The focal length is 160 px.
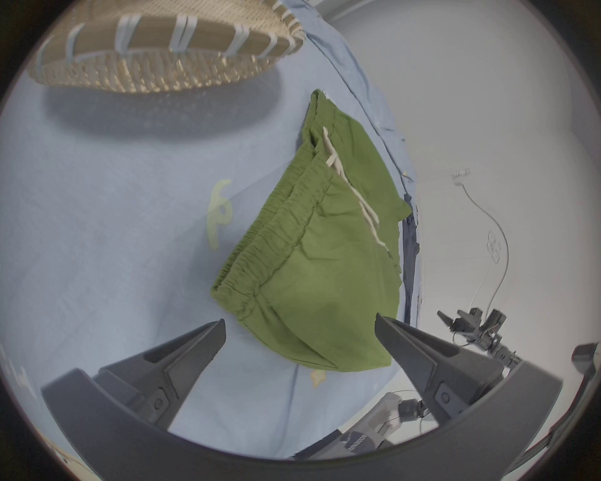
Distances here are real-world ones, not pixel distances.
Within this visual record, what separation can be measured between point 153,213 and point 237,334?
0.106 meters

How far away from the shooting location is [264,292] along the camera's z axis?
0.392 ft

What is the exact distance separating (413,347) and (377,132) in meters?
0.720

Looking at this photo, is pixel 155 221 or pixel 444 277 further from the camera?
pixel 444 277

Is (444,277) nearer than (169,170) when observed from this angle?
No

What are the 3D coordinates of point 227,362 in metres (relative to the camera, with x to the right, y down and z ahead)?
(-0.056, 0.093, 0.100)

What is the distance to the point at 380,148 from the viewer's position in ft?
1.736

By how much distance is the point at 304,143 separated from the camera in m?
0.161

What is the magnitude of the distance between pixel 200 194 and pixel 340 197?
0.428 feet

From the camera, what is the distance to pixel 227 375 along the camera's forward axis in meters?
0.097

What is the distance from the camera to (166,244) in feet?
0.278

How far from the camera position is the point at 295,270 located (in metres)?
0.129

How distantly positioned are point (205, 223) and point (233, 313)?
6.7cm

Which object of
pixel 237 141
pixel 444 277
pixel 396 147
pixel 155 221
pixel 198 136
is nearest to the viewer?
pixel 155 221

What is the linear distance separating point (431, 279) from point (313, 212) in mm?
1164

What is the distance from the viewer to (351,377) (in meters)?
0.226

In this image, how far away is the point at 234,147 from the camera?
0.125m

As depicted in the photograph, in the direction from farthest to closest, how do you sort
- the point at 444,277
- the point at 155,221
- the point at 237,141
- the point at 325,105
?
the point at 444,277 → the point at 325,105 → the point at 237,141 → the point at 155,221

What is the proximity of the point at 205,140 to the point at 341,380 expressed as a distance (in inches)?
13.78

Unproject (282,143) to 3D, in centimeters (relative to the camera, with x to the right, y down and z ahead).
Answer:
(-2.0, -11.1, 16.7)

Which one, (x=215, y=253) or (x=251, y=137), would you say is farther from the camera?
(x=251, y=137)

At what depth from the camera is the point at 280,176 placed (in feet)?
0.527

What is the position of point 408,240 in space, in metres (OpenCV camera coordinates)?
(0.476, -0.003, 0.632)
